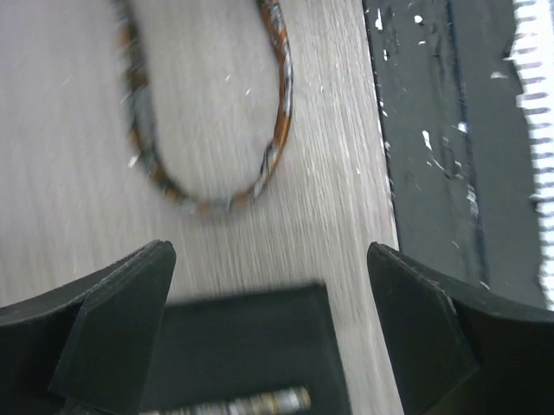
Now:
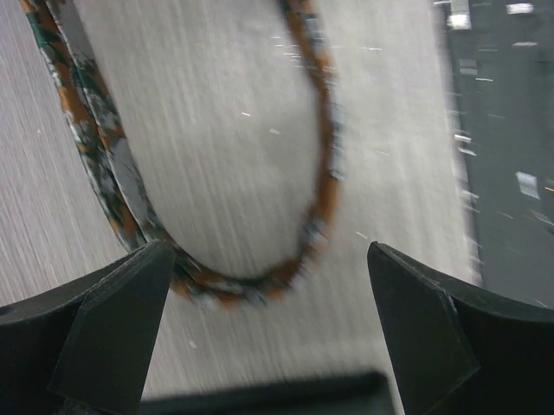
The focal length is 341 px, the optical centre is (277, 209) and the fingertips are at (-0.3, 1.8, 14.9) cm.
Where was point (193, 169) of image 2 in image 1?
[186, 114]
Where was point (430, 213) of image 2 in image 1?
[359, 158]
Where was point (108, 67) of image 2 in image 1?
[143, 36]
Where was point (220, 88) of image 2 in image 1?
[210, 58]
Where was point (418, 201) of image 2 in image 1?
[350, 148]
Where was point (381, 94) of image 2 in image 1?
[324, 68]
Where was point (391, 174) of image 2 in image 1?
[330, 126]
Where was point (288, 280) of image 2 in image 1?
[251, 203]
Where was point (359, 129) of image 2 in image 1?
[307, 91]
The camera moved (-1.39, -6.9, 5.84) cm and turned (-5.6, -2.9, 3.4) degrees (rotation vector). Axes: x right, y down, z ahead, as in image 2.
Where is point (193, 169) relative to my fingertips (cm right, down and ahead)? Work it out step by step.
Match in image 1: (186, 114)
Lens distortion: small
Without the rotation = (186, 114) rotated by (5.6, 2.9, -3.4) degrees = (195, 84)
Shift in y = 84 − 169 = -85 px
Pixels from centre = 84 − 209 = -125 px
Depth = (focal length × move down − pixels from centre × move ahead) ÷ shift = (341 × (-6.9) − (-125) × 5.84) ÷ (-85) = (-2352.9 − (-730)) ÷ (-85) = -1622.9 ÷ (-85) = 19.1 cm
Right of the camera = (x − centre x) × depth ÷ focal length = (193 − 277) × 19.1 ÷ 341 = -4.7 cm
Down from the camera = (y − centre y) × depth ÷ focal length = (169 − 209) × 19.1 ÷ 341 = -2.2 cm
Offset = (right, down, depth) − fingertips = (-4.7, -2.2, 19.1) − (-0.3, 1.8, 14.9) = (-4.4, -4.0, 4.2) cm
Between the fingers? no
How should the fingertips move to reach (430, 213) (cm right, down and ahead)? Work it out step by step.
Match in image 1: (359, 158)
Lens distortion: small
Without the rotation = (359, 158) rotated by (5.6, 2.9, -3.4) degrees = (375, 117)
Shift in y = 117 − 213 = -96 px
Pixels from centre = 117 − 209 = -92 px
Depth = (focal length × move down − pixels from centre × move ahead) ÷ shift = (341 × (-6.9) − (-92) × 5.84) ÷ (-96) = (-2352.9 − (-537.28)) ÷ (-96) = -1815.62 ÷ (-96) = 18.9 cm
Right of the camera = (x − centre x) × depth ÷ focal length = (430 − 277) × 18.9 ÷ 341 = 8.5 cm
Down from the camera = (y − centre y) × depth ÷ focal length = (213 − 209) × 18.9 ÷ 341 = 0.2 cm
Offset = (right, down, depth) − fingertips = (8.5, 0.2, 18.9) − (-0.3, 1.8, 14.9) = (8.8, -1.6, 4.0) cm
Between the fingers? no
